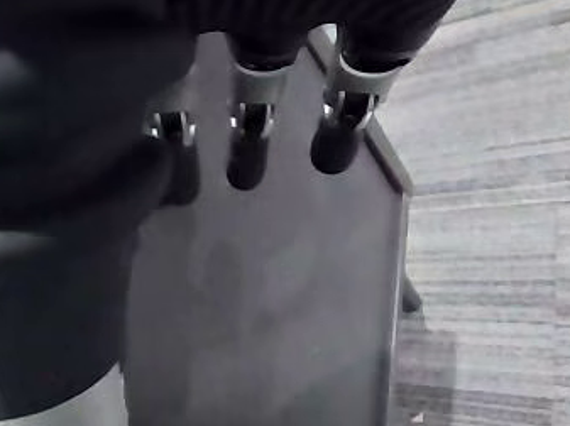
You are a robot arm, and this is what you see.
Measured from the camera, is pixel <545, 365> farther than pixel <531, 141>? Answer yes or no.
No
How far does the camera sit from pixel <274, 377>?
Around 0.265 meters
Along the viewing direction, how far away is pixel <200, 244>?
Around 0.228 meters
If you measured straight from pixel <565, 262> to pixel <142, 217> with a ruler, what would you get?
Around 0.674 meters
What's the z-distance of pixel <442, 328> from the camera?
Around 0.669 meters
Quick one: depth of pixel <565, 262>?
Around 0.648 meters
